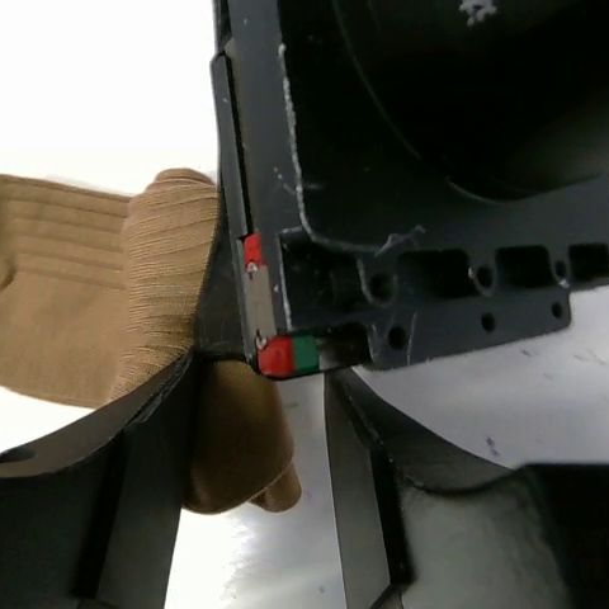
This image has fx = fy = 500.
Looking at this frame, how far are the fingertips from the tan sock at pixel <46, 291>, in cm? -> Around 9.1 cm to the tan sock at pixel <46, 291>.
